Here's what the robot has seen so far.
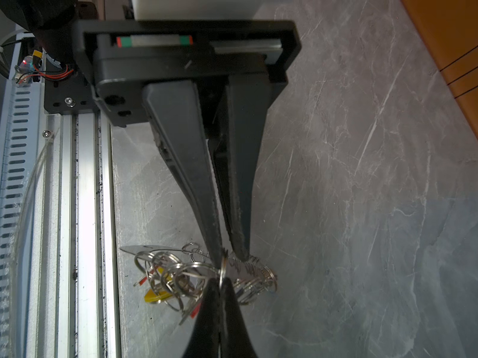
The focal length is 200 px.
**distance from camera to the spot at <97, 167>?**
approx. 10 inches

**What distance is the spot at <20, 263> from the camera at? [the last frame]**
approx. 8 inches

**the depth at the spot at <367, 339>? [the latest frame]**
approx. 12 inches

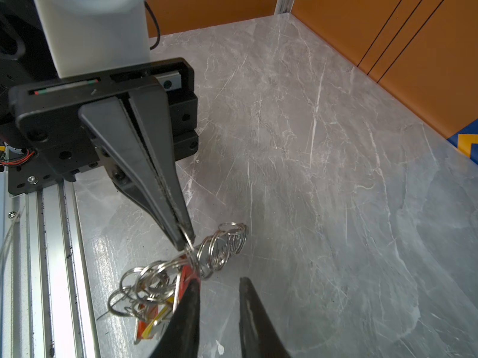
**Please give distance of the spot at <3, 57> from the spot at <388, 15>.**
approx. 28 inches

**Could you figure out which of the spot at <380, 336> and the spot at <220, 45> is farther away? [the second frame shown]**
the spot at <220, 45>

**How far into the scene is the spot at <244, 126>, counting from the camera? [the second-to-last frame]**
approx. 4 inches

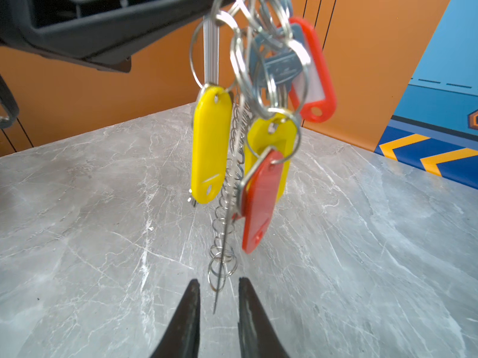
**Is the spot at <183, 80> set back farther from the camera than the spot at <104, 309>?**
yes

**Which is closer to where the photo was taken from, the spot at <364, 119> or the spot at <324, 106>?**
the spot at <324, 106>

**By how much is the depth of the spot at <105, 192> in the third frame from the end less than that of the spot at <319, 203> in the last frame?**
4 inches

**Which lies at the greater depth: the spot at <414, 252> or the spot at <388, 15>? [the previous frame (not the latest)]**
the spot at <388, 15>

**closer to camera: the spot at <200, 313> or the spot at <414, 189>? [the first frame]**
the spot at <200, 313>

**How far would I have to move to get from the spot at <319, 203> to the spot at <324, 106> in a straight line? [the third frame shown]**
approx. 12 inches

